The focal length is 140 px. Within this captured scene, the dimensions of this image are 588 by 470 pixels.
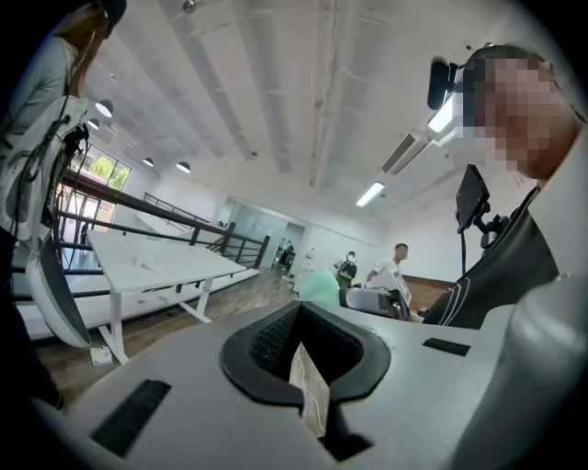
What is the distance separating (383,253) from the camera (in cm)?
431.7

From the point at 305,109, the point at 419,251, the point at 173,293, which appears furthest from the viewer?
the point at 419,251

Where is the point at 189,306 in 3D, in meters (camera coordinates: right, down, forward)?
(-1.388, 0.946, 1.409)

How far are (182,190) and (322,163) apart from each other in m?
6.17

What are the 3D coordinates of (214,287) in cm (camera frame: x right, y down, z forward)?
(-146.7, 97.3, 216.4)

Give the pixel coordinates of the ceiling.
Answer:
(302, 92)

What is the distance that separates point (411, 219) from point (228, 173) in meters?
6.79

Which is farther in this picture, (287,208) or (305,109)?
(287,208)

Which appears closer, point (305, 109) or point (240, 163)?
point (305, 109)

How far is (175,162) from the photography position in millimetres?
5229

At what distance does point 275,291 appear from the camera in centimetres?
348.9

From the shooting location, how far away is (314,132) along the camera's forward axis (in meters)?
2.57

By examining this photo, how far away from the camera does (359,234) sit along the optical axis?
4.50 m

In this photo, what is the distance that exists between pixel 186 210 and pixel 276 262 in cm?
476.6

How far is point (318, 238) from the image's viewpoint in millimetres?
4554

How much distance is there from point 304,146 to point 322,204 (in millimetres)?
2032

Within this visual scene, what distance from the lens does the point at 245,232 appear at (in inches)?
249.90

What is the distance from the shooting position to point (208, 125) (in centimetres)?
343.3
